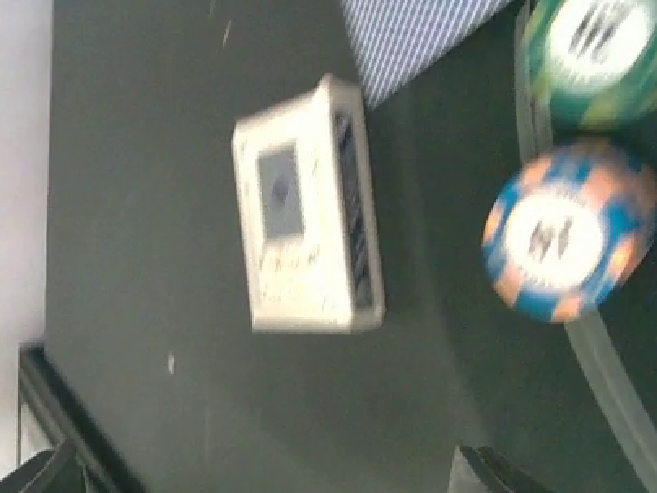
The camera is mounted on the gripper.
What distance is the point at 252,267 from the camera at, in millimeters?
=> 285
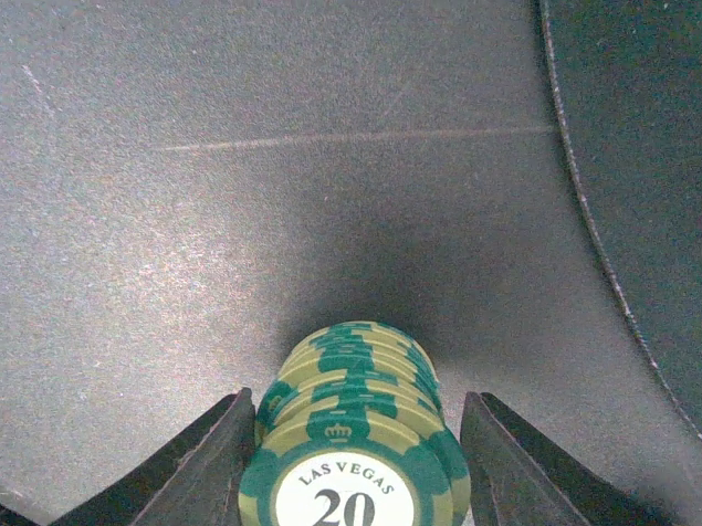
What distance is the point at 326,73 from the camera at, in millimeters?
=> 96
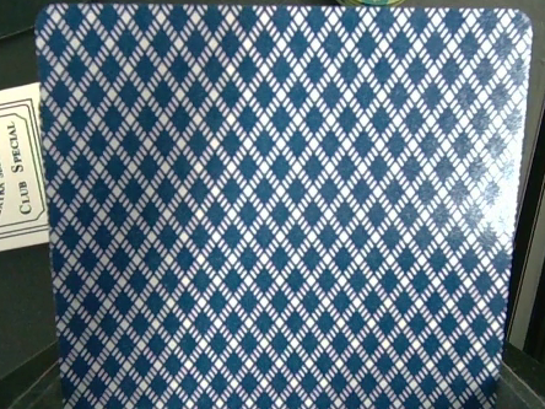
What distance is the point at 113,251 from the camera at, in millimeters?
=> 65
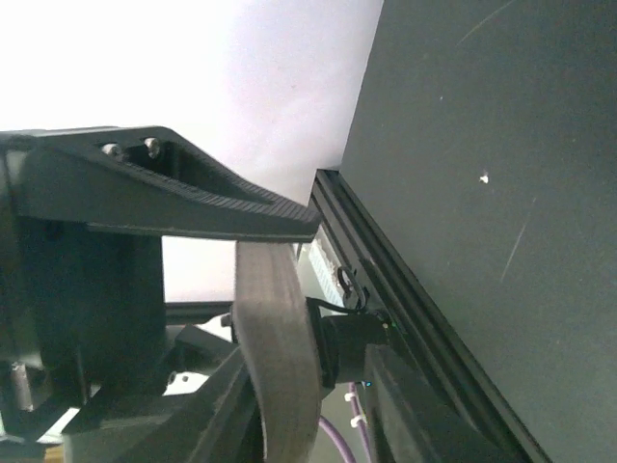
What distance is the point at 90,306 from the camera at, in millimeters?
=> 129
